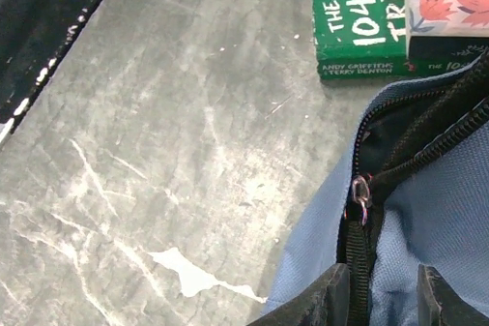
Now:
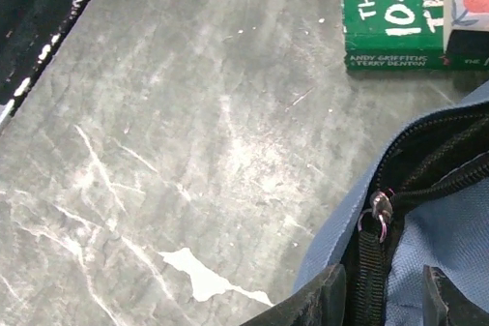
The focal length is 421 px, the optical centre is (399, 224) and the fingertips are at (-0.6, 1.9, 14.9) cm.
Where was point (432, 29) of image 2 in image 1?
[396, 38]
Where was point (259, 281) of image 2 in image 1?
[243, 276]
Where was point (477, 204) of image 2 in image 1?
[443, 185]
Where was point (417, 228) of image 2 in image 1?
[395, 214]
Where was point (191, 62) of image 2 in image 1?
[178, 78]
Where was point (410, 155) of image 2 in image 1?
[380, 141]
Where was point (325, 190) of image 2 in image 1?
[303, 189]
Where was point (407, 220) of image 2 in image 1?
[385, 206]
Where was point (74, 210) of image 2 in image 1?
[69, 217]
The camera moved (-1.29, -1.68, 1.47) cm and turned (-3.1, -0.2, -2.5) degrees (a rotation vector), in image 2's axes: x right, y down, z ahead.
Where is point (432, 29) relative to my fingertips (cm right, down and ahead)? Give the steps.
Match in image 1: (396, 38)
Lens distortion: small
Corrected for the turn = (396, 38) rotated by (3.1, 0.2, 2.5) degrees = (406, 10)
Parallax in x = 406 − 432 = -26 px
Pixels from centre = 406 − 399 = 7 px
Depth = (focal length × move right − pixels from centre × move ahead) / parallax = (421 × (-1.29) − 7 × 1.47) / (-26) = (-543.09 − 10.29) / (-26) = -553.38 / (-26) = 21.3 cm
Right of the camera = (x − centre x) × depth / focal length = (432 − 399) × 21.3 / 421 = 1.7 cm
Down from the camera = (y − centre y) × depth / focal length = (29 − 224) × 21.3 / 421 = -9.9 cm
From the fingertips = (right, down, depth) − fingertips = (1.7, -9.9, 21.3) − (-0.6, 1.9, 14.9) = (2.3, -11.8, 6.4) cm
Between the fingers? no
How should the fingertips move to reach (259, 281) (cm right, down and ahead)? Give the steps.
Match in image 1: (243, 276)
Lens distortion: small
Corrected for the turn = (243, 276) rotated by (3.1, 0.2, 2.5) degrees = (244, 246)
Parallax in y = 246 − 281 = -35 px
Pixels from centre = 246 − 224 = 22 px
Depth = (focal length × move down − pixels from centre × move ahead) / parallax = (421 × (-1.68) − 22 × 1.47) / (-35) = (-707.28 − 32.34) / (-35) = -739.62 / (-35) = 21.1 cm
Right of the camera = (x − centre x) × depth / focal length = (259 − 399) × 21.1 / 421 = -7.0 cm
Down from the camera = (y − centre y) × depth / focal length = (281 − 224) × 21.1 / 421 = 2.9 cm
From the fingertips = (right, down, depth) − fingertips = (-7.0, 2.9, 21.1) − (-0.6, 1.9, 14.9) = (-6.4, 1.0, 6.2) cm
Between the fingers? no
